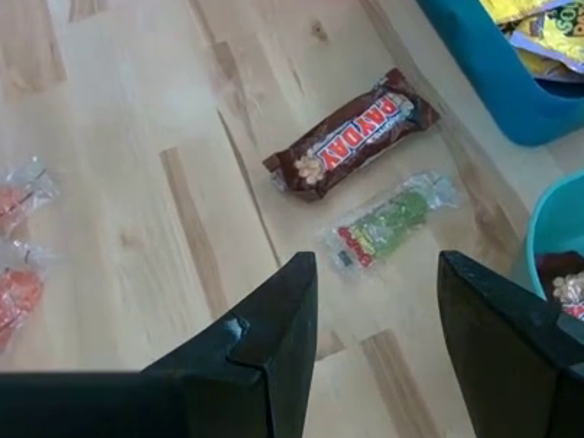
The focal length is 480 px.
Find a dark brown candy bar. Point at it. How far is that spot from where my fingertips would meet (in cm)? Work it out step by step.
Where the fingertips would meet: at (390, 278), depth ≈ 10.9 cm
Dark brown candy bar: at (386, 113), depth ≈ 27.2 cm
Ahead = object depth - fingertip depth = 27.2 - 10.9 = 16.3 cm
Right of the fingertips ≈ 1.3 cm
Down from the fingertips ≈ -6.7 cm
Distance = √(ahead² + right² + down²) = √(16.3² + 1.3² + (-6.7)²) = 17.7 cm
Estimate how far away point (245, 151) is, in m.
0.294
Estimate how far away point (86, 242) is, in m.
0.277
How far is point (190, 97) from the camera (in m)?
0.310
